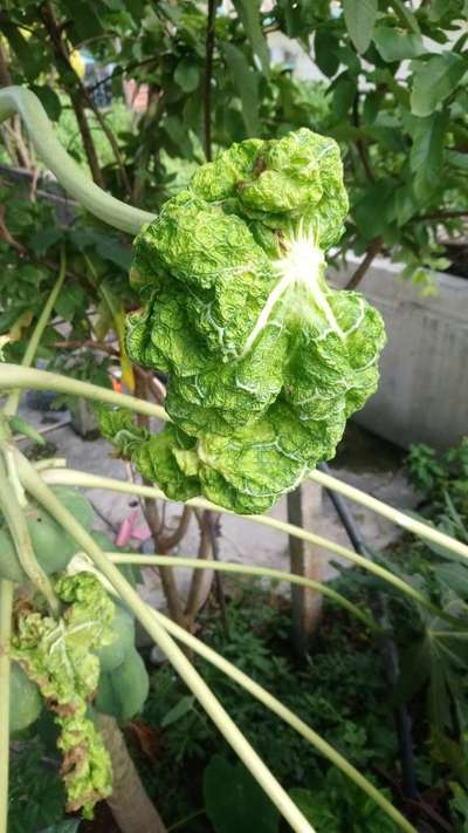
Measured from the camera, is the green papaya fruit located at (124, 689) farther than the tree leaf located at (245, 87)? (yes/no)
No
Answer this for the image: point (295, 285) closer to the camera than point (431, 142)? (yes/no)
Yes
Find the depth of point (261, 181). Reply in plain English.
Around 0.643 meters.
Please verify whether the lens is less than 1 meter from point (243, 445). (yes/no)
Yes
Report the point-to-point distance between the tree leaf located at (245, 87) and the green papaya fruit located at (124, 689). Reply in plain English.
About 0.666 meters.
If you stretched a string from point (431, 142) straight to point (243, 445), how long would it be? Reply in plain English.
Around 0.480 meters, point to point.
